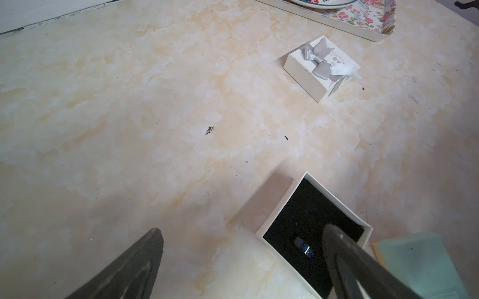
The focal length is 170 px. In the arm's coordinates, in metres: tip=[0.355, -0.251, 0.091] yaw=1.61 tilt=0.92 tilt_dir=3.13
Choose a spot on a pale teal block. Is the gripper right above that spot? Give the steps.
Pale teal block: at (420, 263)
Where the gripper would land: (236, 233)
Error right in the image ≈ 0.157 m
Error up in the image ≈ -0.022 m
Image right, in the arm's axes = (cos(yaw), sin(yaw)) = (cos(1.61), sin(1.61)) = (-0.039, 0.999)
Image up, in the arm's axes = (-sin(yaw), cos(yaw)) = (-0.999, -0.039)
Move = error right * image right + error up * image up = 0.157 * (-0.039, 0.999) + (-0.022) * (-0.999, -0.039) = (0.016, 0.158) m
Target = tip + move = (0.355, -0.251) + (0.016, 0.158) = (0.371, -0.093) m
Length of the move = sqrt(0.016^2 + 0.158^2) = 0.159 m
Lined up (within 0.02 m)? 0.159 >= 0.02, so no
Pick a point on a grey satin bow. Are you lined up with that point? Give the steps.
Grey satin bow: at (321, 68)
Where the gripper would land: (236, 233)
Error right in the image ≈ 0.112 m
Error up in the image ≈ 0.188 m
Image right, in the arm's axes = (cos(yaw), sin(yaw)) = (cos(1.61), sin(1.61)) = (-0.039, 0.999)
Image up, in the arm's axes = (-sin(yaw), cos(yaw)) = (-0.999, -0.039)
Move = error right * image right + error up * image up = 0.112 * (-0.039, 0.999) + 0.188 * (-0.999, -0.039) = (-0.192, 0.105) m
Target = tip + move = (0.355, -0.251) + (-0.192, 0.105) = (0.163, -0.146) m
Length of the move = sqrt((-0.192)^2 + 0.105^2) = 0.219 m
Lined up (within 0.02 m)? 0.219 >= 0.02, so no
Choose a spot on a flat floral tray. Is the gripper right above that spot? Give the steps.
Flat floral tray: at (373, 23)
Where the gripper would land: (236, 233)
Error right in the image ≈ 0.255 m
Error up in the image ≈ 0.334 m
Image right, in the arm's axes = (cos(yaw), sin(yaw)) = (cos(1.61), sin(1.61)) = (-0.039, 0.999)
Image up, in the arm's axes = (-sin(yaw), cos(yaw)) = (-0.999, -0.039)
Move = error right * image right + error up * image up = 0.255 * (-0.039, 0.999) + 0.334 * (-0.999, -0.039) = (-0.344, 0.242) m
Target = tip + move = (0.355, -0.251) + (-0.344, 0.242) = (0.011, -0.009) m
Length of the move = sqrt((-0.344)^2 + 0.242^2) = 0.421 m
Lined up (within 0.02 m)? 0.421 >= 0.02, so no
